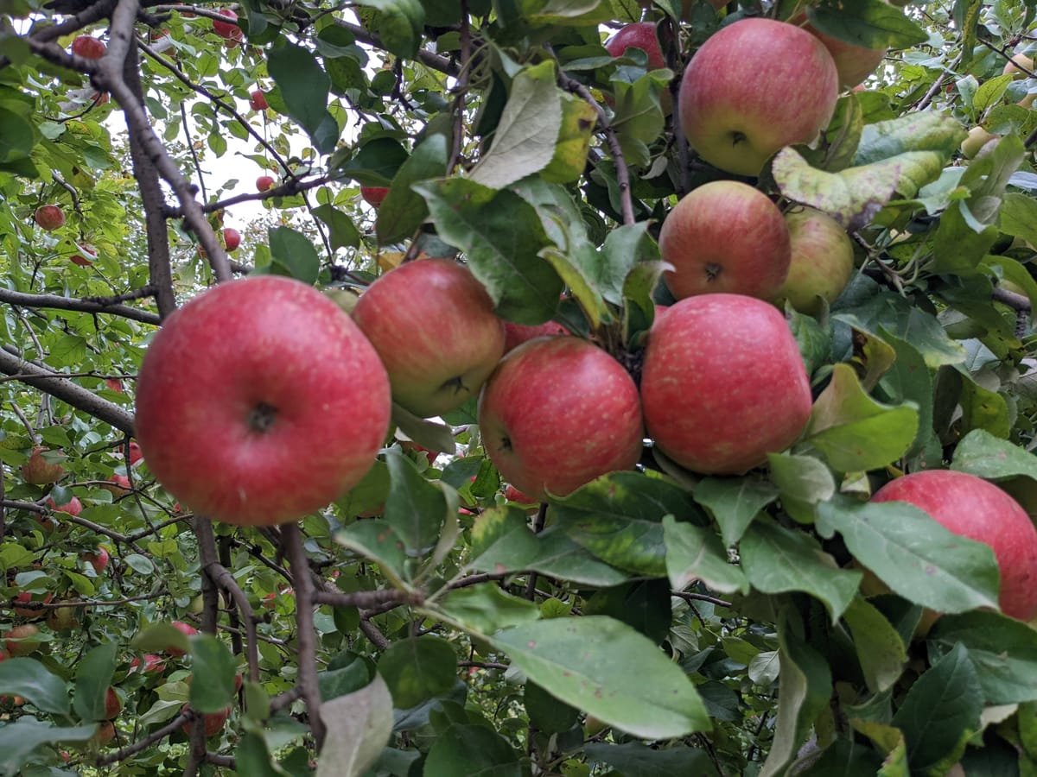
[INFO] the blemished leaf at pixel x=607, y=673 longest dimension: 0.071 meters
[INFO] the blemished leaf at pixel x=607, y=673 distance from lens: 0.319 meters
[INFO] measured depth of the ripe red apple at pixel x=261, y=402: 0.322 meters
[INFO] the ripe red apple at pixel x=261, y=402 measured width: 0.076 meters
